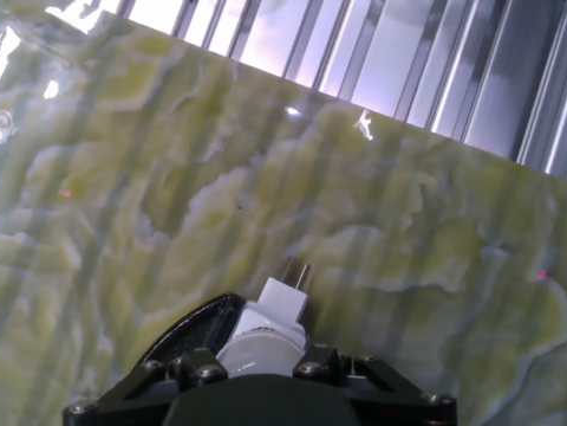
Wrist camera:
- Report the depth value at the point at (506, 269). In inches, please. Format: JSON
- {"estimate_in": 13.8}
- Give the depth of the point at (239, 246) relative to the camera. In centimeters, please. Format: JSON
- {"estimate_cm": 34.5}
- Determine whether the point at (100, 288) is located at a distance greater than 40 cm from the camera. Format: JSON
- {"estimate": false}
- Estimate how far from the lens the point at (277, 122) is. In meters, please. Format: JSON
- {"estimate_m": 0.354}
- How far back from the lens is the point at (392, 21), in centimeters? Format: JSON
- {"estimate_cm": 36.7}
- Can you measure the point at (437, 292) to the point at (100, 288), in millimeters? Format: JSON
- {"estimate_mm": 216}
